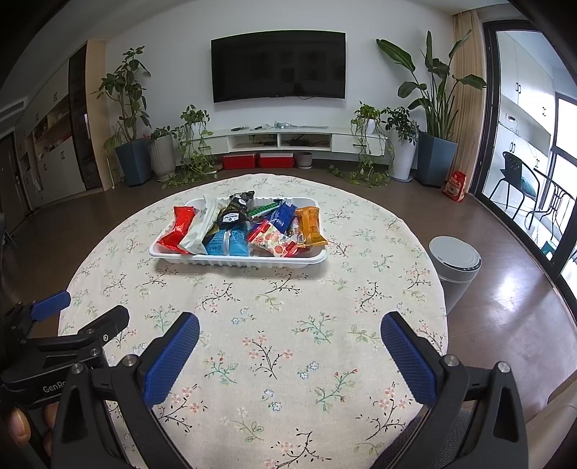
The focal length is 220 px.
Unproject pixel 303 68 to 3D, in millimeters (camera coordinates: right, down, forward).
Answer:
(135, -1770, 1606)

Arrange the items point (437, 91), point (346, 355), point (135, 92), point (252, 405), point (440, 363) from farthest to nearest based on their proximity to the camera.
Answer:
point (135, 92)
point (437, 91)
point (346, 355)
point (252, 405)
point (440, 363)

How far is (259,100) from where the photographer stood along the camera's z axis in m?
1.862

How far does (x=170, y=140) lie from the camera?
6.096 ft

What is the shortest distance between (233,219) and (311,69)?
7.076ft

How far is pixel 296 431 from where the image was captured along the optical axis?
144 mm

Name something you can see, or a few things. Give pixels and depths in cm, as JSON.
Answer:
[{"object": "tray", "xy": [238, 261], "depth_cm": 28.8}, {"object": "red pack", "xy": [177, 229], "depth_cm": 32.6}, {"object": "TV", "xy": [278, 67], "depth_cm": 160.6}, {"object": "grey bin", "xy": [455, 265], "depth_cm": 54.9}, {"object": "floral cloth", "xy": [274, 325], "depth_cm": 24.2}]

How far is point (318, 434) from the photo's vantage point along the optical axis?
0.462 feet

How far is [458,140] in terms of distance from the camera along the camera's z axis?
5.175ft

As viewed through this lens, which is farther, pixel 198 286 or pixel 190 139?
pixel 190 139

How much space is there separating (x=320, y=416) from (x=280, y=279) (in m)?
0.186

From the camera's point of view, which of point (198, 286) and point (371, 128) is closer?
point (198, 286)

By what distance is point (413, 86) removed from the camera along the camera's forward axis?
48.41 inches

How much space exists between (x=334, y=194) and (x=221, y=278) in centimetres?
34.6

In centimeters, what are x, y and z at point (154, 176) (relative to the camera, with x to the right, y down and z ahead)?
(-162.9, -89.3, 220.1)

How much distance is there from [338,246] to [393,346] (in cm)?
27.4

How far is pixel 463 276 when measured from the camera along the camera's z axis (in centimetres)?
53.8

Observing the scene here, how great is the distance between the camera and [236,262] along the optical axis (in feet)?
1.002
